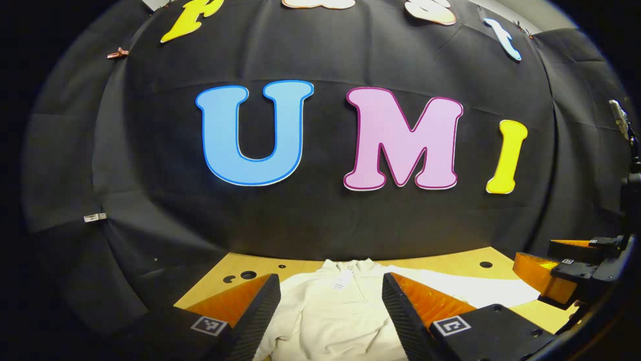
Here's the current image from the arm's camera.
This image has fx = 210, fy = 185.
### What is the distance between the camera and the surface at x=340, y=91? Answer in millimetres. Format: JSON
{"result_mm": 526}

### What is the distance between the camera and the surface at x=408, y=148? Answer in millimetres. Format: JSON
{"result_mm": 551}

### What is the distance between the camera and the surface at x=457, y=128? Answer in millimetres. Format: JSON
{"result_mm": 538}

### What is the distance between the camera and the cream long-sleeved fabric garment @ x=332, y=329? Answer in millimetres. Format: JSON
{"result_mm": 359}

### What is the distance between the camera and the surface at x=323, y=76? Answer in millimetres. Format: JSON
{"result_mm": 516}

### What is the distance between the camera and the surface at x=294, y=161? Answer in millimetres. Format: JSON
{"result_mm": 555}

